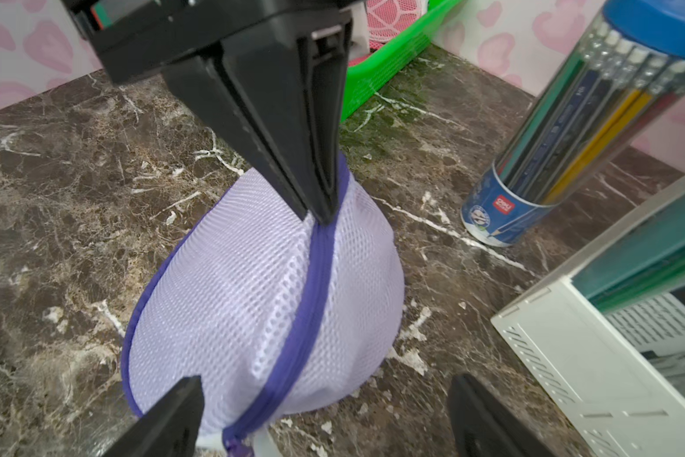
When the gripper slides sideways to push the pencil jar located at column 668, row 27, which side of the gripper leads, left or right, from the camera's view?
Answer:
right
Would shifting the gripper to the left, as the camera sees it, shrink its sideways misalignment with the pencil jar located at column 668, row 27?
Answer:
no
